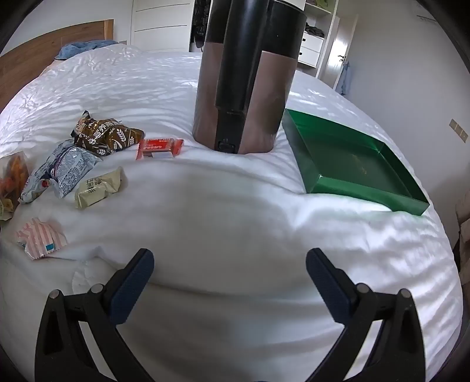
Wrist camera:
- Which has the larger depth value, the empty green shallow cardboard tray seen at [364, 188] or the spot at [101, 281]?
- The empty green shallow cardboard tray seen at [364, 188].
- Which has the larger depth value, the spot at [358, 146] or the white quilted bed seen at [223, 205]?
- The spot at [358, 146].
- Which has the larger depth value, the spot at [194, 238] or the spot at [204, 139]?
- The spot at [204, 139].
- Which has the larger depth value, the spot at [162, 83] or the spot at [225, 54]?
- The spot at [162, 83].
